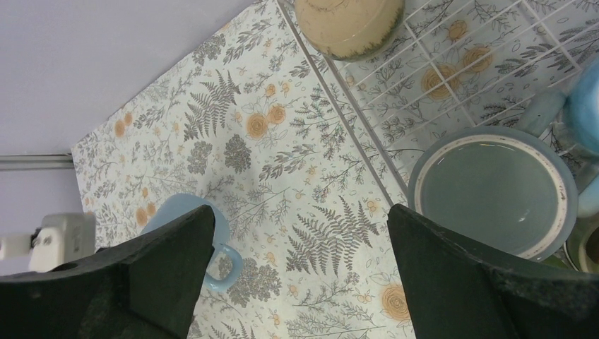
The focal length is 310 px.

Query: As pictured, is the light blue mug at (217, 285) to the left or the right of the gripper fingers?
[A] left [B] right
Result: A
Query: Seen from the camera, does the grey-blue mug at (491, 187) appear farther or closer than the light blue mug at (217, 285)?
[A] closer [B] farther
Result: A
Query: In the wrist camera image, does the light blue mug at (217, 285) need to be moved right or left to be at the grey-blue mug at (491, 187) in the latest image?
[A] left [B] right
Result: B
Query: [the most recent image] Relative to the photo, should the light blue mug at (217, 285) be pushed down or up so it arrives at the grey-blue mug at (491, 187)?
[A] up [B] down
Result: A
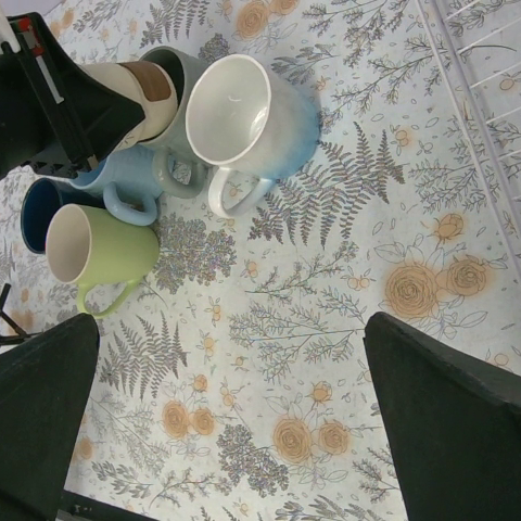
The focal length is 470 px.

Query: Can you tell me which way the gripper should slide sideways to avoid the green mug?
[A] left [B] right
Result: B
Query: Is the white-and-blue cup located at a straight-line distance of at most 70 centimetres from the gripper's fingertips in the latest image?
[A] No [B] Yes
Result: B
